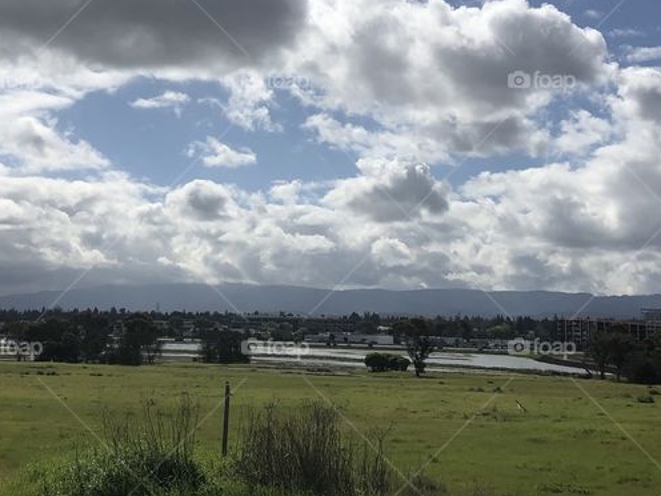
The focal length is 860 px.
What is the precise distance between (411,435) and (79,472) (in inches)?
942

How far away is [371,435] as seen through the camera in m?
36.1

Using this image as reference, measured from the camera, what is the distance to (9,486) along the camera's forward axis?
20.7 meters

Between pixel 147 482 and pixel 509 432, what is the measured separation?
28.3 meters

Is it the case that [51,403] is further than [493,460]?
Yes

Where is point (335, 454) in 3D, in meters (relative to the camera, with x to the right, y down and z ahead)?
(0.05, 4.87, 21.13)

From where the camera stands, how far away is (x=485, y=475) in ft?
98.9

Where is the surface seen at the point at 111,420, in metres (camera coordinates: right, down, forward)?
(-9.58, 7.49, 37.46)

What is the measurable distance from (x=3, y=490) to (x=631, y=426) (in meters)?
38.5

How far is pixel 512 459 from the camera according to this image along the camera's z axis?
34.8 metres

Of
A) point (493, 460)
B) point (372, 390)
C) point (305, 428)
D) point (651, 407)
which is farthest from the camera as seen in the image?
point (372, 390)

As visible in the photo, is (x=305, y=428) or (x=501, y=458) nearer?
(x=305, y=428)

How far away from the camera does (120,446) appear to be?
69.0ft

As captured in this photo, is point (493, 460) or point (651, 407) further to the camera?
point (651, 407)

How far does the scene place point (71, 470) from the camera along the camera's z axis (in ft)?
66.2

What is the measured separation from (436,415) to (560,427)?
7768mm

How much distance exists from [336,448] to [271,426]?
5.42 feet

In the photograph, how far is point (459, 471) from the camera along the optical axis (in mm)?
30696

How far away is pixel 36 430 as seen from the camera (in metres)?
37.8

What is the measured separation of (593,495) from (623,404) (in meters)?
41.8

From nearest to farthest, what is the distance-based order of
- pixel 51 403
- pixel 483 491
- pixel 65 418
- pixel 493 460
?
pixel 483 491
pixel 493 460
pixel 65 418
pixel 51 403

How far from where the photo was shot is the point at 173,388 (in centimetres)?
6572

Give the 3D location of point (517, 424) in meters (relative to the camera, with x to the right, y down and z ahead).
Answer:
(9.99, 9.46, 48.89)
